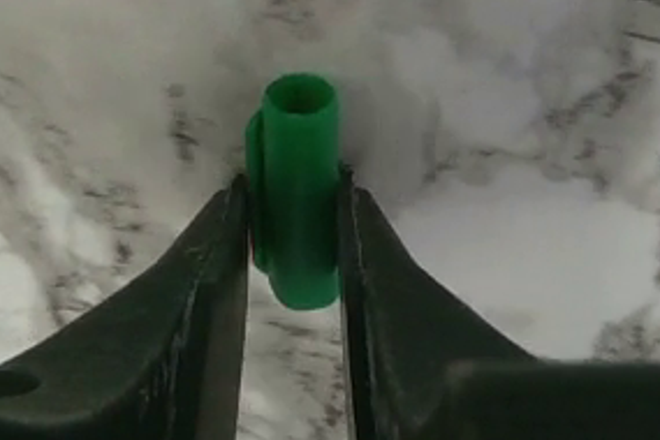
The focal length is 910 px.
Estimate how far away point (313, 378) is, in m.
0.18
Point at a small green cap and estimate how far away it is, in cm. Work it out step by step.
Pixel: (297, 181)
Opposite edges: (251, 191), (339, 191)
Size in the image = 339 - 251 = 88 px
Physical size: about 1.4 cm
Distance = focal length * physical size / size in the image = 910 * 1.4 / 88 = 14.5 cm
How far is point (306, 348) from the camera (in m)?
0.18
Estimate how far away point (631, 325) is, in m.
0.18
